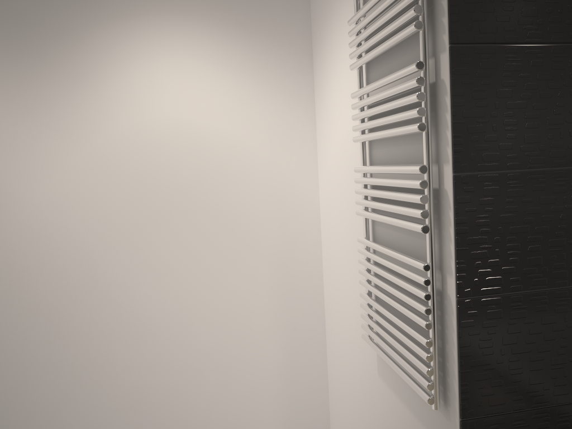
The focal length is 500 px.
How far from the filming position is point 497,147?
1103 millimetres

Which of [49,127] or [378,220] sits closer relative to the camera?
[378,220]

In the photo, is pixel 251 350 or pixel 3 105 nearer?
pixel 3 105

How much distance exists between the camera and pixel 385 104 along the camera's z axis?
4.29 feet

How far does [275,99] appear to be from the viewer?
7.22ft

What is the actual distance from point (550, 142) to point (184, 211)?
1478 mm

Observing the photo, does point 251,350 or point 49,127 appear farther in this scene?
point 251,350

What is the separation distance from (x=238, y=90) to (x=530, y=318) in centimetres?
149

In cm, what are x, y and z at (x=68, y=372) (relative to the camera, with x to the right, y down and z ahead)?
(-92, 74, 210)

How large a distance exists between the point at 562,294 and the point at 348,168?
0.85 m

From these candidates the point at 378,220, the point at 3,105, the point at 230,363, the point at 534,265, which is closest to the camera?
the point at 534,265

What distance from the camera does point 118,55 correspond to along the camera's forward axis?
2070 mm

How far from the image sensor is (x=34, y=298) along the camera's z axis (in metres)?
2.06

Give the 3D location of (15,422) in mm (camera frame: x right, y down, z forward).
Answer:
(-1136, 939, 2077)

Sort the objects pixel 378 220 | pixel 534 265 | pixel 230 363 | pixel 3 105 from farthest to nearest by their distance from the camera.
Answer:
1. pixel 230 363
2. pixel 3 105
3. pixel 378 220
4. pixel 534 265

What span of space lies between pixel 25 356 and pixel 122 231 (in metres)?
0.65

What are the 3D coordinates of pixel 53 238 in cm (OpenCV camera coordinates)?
(-97, 17, 206)

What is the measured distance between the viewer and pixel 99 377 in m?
2.13

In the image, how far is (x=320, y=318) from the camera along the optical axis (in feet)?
7.54

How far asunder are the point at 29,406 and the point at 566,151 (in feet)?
7.21

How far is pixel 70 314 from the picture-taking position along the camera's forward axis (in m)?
2.09

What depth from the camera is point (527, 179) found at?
3.68ft

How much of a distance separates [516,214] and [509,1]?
1.55ft
